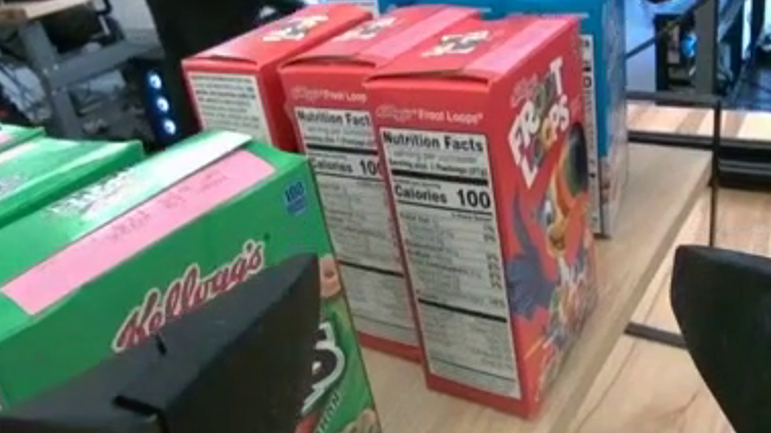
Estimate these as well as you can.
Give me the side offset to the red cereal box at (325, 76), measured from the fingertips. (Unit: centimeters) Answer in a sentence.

With respect to the gripper tips, the lateral displacement of the red cereal box at (325, 76) is 4.7 cm left.

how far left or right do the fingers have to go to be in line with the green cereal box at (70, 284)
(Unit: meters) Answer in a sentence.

Compared with the fingertips, the green cereal box at (70, 284) sits off to the side by 0.076 m left.

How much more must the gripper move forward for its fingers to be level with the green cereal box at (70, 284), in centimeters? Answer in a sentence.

For the fingertips to be even with the green cereal box at (70, 284), the arm must advance 0.7 cm.

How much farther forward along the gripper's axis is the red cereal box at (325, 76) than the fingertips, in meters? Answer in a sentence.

Ignoring sideways offset, the red cereal box at (325, 76) is ahead of the fingertips along the gripper's pointing direction by 0.123 m.

